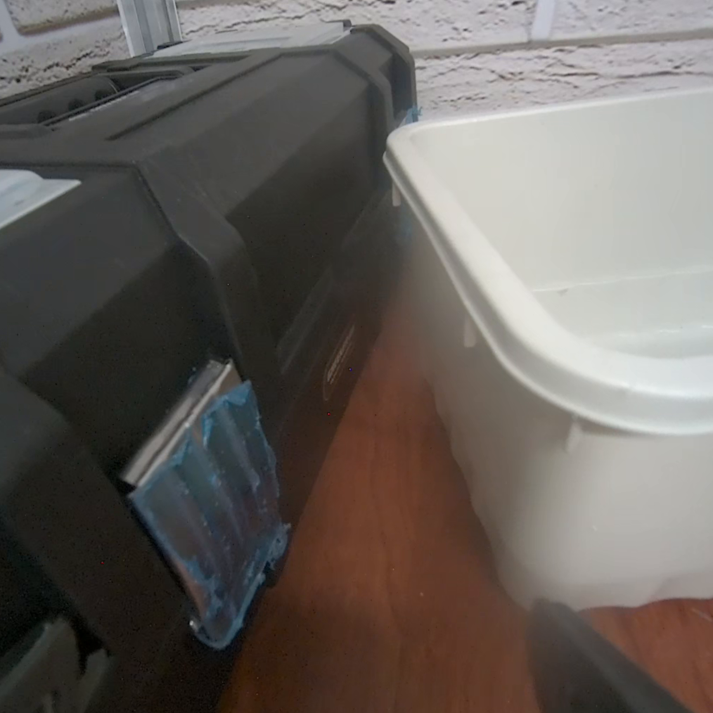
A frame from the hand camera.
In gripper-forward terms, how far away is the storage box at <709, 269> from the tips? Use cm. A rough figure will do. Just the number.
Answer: 25
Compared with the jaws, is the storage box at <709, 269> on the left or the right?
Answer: right
